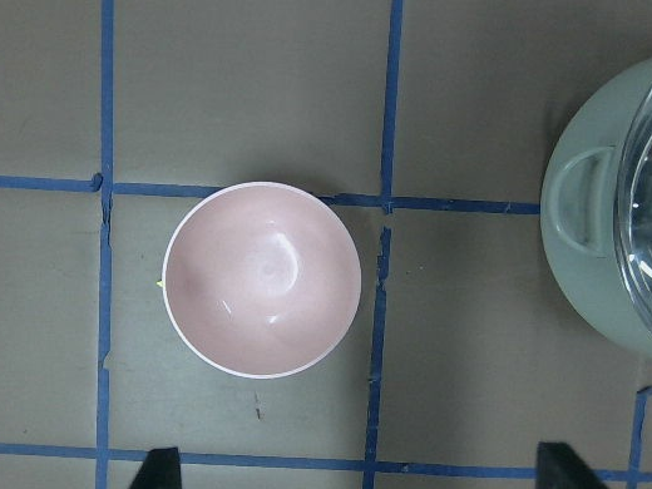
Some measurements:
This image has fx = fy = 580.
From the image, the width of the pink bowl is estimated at 15 centimetres.
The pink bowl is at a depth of 49 centimetres.
